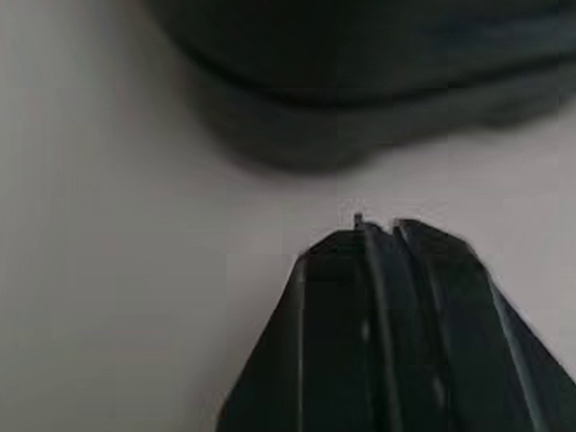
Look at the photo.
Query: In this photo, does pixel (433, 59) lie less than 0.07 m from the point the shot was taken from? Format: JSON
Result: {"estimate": false}
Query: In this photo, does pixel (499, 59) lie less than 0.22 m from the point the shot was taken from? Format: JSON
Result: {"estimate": true}
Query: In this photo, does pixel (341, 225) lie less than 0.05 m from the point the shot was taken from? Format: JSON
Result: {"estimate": false}
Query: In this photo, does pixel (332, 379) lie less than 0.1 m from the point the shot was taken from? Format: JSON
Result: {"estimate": true}
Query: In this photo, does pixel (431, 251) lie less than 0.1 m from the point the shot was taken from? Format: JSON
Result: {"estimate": true}
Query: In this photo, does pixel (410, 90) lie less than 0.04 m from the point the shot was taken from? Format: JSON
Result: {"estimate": false}
